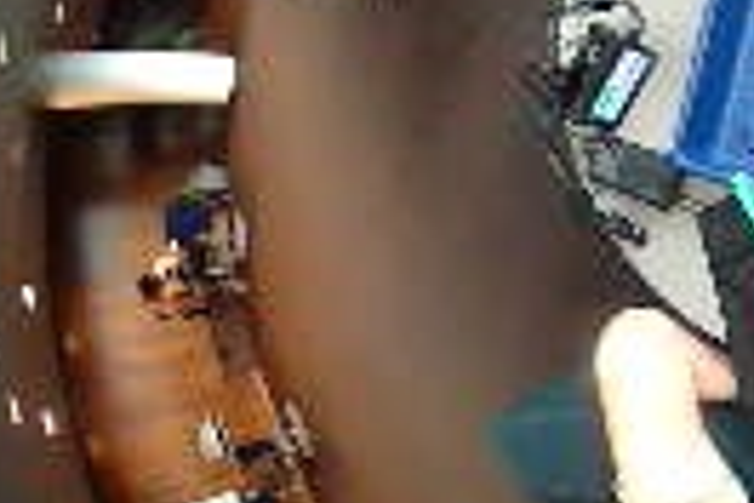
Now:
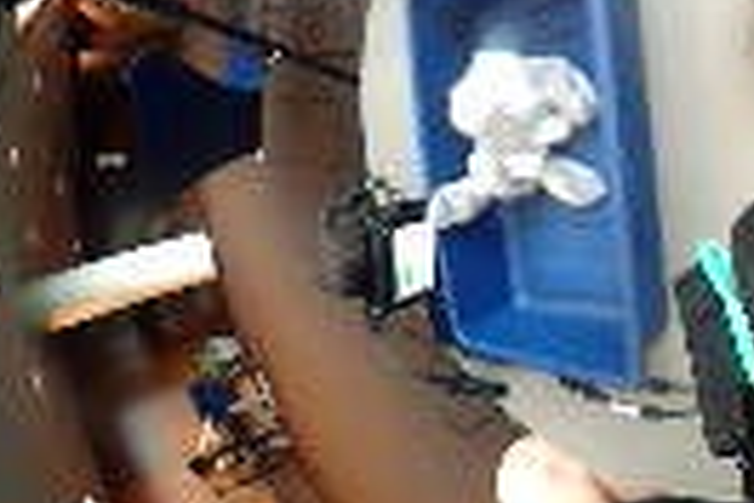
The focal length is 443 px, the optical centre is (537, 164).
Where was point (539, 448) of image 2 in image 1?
[657, 317]
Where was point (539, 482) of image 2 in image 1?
[645, 356]
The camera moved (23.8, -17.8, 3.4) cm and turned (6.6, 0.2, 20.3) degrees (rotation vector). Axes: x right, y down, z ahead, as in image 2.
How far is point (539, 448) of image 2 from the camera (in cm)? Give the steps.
Same point in image 1: (657, 317)
Lens distortion: too large to triangulate
Depth by eye ≈ 53.3 cm
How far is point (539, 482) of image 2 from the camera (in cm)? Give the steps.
Same point in image 1: (645, 356)
Lens distortion: too large to triangulate
Depth by eye ≈ 49.7 cm
